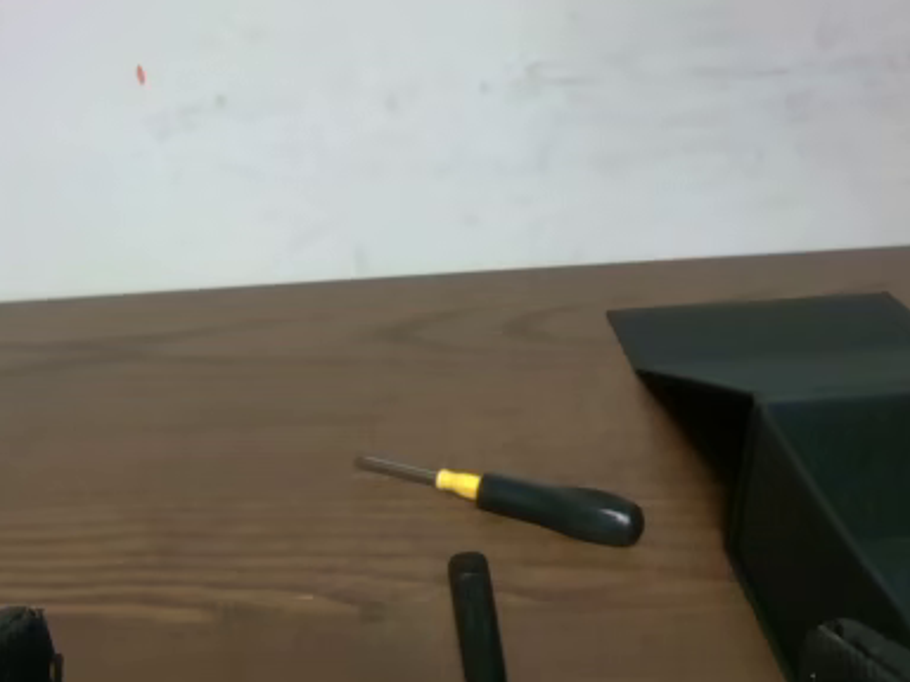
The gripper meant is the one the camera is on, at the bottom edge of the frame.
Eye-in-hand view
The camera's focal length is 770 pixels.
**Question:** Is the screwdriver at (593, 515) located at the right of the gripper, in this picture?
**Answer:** Yes

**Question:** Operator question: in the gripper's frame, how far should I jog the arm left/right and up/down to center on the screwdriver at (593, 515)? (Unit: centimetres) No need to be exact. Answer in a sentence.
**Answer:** Shift 7cm to the right and 13cm down.

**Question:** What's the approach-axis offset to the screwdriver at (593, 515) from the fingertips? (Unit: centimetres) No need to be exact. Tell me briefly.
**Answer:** 21cm in the pointing direction.

